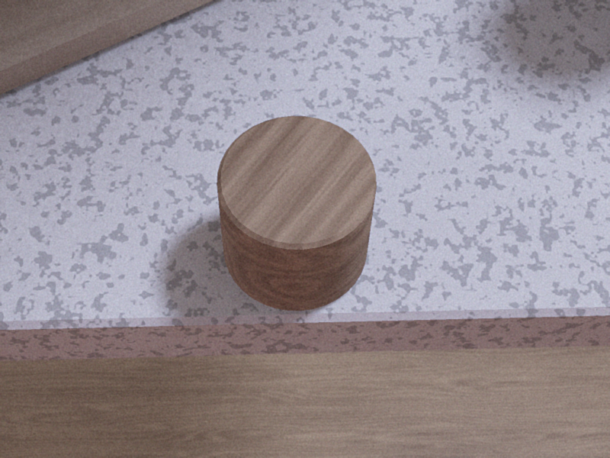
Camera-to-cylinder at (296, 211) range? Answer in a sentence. The camera sees the cylinder at (296, 211) at a depth of 11.3in.
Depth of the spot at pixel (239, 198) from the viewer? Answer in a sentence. The distance between the camera and the spot at pixel (239, 198) comes out to 11.3in.
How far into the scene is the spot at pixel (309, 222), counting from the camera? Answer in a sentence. The photo places the spot at pixel (309, 222) at a depth of 11.2in.
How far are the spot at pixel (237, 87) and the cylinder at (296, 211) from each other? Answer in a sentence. The actual distance between the spot at pixel (237, 87) and the cylinder at (296, 211) is close to 3.5in.
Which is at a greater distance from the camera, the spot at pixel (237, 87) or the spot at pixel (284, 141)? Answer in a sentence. Of the spot at pixel (237, 87) and the spot at pixel (284, 141), the more remote from the camera is the spot at pixel (237, 87).
